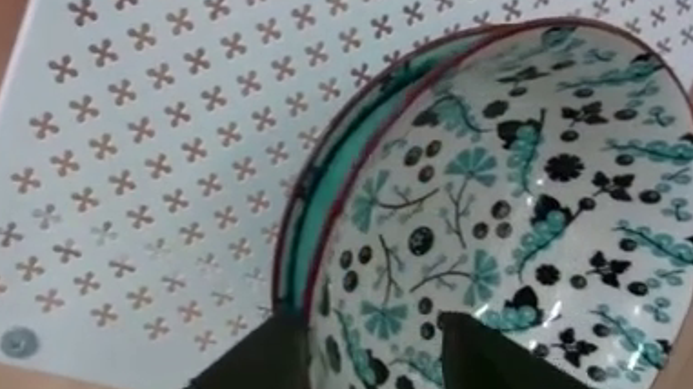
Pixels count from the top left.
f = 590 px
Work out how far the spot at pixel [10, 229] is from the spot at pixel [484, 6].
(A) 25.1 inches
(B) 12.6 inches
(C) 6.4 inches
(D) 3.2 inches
(C) 6.4 inches
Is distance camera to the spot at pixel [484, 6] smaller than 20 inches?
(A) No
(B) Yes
(B) Yes
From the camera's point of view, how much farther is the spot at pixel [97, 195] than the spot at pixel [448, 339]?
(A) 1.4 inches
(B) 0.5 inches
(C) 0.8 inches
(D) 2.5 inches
(D) 2.5 inches
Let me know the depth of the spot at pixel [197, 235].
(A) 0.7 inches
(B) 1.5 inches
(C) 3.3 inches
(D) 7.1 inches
(D) 7.1 inches
